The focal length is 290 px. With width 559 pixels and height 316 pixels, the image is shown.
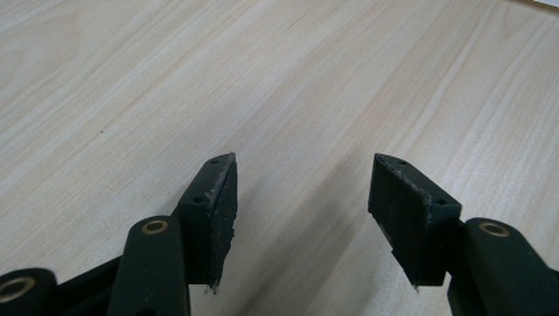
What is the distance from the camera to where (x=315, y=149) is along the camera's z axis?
129 millimetres

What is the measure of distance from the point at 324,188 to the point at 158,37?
0.370 feet

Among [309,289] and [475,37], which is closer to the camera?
[309,289]

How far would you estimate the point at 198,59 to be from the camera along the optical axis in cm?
14.2

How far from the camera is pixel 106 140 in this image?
0.12 m

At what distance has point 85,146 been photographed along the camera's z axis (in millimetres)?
123

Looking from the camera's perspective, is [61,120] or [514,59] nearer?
[61,120]

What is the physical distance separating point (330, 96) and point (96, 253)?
120 mm

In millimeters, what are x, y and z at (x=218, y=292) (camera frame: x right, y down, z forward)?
(-22, 51, 107)

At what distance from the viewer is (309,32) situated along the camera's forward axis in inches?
5.99

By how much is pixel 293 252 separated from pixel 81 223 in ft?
0.28

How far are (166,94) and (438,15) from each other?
0.513 feet

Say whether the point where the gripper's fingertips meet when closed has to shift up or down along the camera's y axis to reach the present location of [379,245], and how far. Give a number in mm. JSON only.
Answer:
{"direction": "down", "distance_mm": 29}

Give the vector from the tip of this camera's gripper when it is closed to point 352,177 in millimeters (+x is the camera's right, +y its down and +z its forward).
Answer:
(22, 2, 13)

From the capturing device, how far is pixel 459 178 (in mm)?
129

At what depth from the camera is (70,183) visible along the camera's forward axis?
0.384 ft

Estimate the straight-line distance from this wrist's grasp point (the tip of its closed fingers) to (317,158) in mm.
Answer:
18

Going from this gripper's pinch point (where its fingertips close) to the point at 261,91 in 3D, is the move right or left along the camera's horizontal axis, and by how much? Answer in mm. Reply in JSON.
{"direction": "left", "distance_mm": 19}

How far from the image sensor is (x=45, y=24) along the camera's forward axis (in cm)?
14.4

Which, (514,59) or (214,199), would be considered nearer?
(214,199)

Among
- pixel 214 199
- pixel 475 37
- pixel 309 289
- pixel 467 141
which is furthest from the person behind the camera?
pixel 475 37

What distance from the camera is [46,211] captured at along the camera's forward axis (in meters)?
0.11

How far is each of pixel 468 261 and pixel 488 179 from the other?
91 mm

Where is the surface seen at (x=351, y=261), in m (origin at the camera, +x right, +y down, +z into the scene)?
(0.029, 0.041, 0.113)

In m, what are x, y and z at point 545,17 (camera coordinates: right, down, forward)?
(0.157, -0.082, 0.167)

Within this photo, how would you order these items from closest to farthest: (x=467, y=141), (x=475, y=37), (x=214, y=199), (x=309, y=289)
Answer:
(x=214, y=199) → (x=309, y=289) → (x=467, y=141) → (x=475, y=37)

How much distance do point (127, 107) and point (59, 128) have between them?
0.03 m
